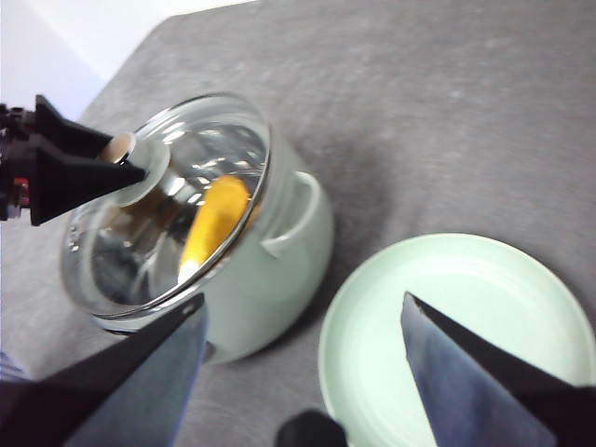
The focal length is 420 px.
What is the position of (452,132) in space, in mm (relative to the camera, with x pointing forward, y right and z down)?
(458, 159, -97)

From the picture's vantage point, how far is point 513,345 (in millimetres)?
316

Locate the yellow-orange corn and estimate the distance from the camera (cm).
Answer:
[219, 219], 43.0 cm

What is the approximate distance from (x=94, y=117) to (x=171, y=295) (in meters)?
0.771

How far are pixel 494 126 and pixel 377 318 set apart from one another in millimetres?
236

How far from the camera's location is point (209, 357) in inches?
14.59

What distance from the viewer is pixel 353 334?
374 mm

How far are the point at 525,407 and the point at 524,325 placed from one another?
282mm

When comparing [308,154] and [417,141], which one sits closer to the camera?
[417,141]

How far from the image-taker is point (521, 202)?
379 millimetres

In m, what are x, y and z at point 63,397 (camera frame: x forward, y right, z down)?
(0.065, -0.037, 0.027)

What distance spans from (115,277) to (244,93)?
0.402 m

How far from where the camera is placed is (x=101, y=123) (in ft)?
2.933

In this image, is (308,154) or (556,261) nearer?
(556,261)

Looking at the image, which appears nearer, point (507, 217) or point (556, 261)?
point (556, 261)

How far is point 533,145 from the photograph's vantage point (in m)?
0.405

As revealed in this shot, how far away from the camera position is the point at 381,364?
1.160 feet

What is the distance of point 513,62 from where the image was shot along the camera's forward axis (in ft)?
1.549
